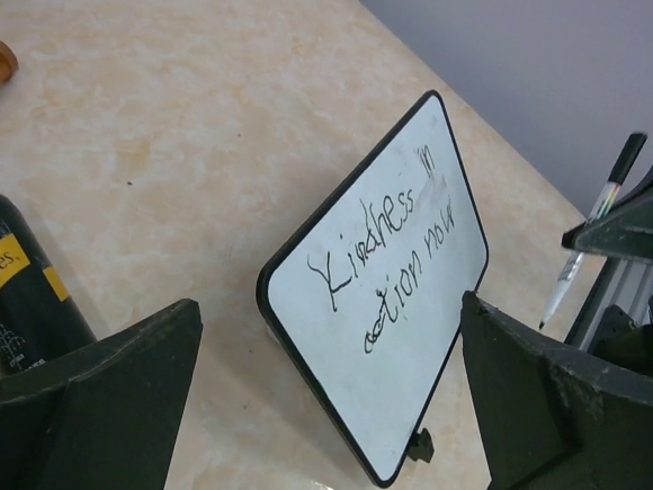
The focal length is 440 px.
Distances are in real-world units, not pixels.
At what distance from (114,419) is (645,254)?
375 millimetres

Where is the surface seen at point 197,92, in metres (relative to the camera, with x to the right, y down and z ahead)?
(-0.148, -0.174, 0.504)

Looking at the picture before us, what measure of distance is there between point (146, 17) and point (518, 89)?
58.3 cm

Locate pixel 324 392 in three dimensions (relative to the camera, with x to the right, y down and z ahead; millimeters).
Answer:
(-1, 93, 274)

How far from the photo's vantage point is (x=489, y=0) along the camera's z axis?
714 millimetres

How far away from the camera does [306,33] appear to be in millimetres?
666

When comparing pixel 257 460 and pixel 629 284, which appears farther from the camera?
pixel 629 284

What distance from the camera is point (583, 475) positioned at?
0.07m

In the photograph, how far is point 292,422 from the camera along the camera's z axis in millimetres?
349

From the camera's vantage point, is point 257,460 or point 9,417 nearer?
point 9,417

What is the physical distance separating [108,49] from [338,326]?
419 mm

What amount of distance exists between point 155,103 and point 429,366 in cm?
38.7

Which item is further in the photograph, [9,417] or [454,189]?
[454,189]

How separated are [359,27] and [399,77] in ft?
0.39

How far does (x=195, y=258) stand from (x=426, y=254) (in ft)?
0.67

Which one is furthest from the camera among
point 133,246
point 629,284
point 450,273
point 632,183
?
point 632,183

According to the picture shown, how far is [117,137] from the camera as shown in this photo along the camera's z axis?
1.403 feet

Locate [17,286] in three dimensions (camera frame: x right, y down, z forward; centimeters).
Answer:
(-19.3, 2.6, 27.0)

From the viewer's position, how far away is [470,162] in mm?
654

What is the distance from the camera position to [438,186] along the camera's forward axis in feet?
1.36

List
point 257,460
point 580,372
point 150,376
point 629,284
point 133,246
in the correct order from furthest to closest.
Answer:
point 629,284 > point 133,246 > point 257,460 > point 150,376 > point 580,372

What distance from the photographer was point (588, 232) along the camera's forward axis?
337mm

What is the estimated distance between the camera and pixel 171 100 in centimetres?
48.3
